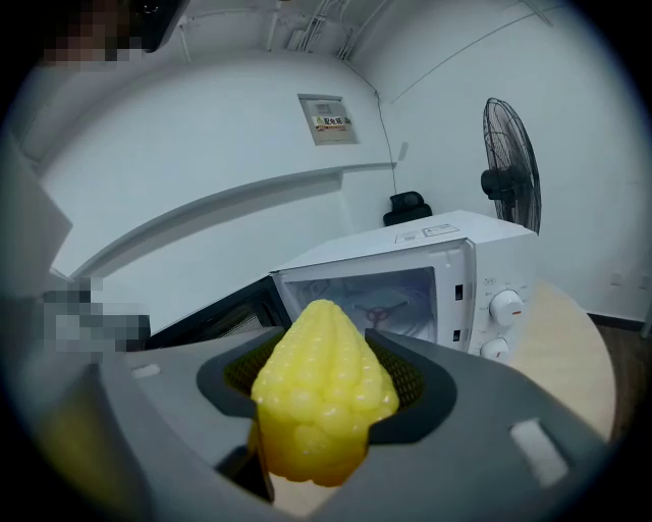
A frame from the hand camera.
depth of the microwave located at (406, 285): 45.5 cm.
depth of the point at (215, 226): 92.9 cm.
depth of the point at (404, 178): 133.6 cm.
depth of the point at (312, 241): 121.0 cm.
depth of the point at (410, 208): 125.7 cm.
depth of the point at (390, 151): 130.2 cm.
the point at (228, 152) range from camera: 80.1 cm.
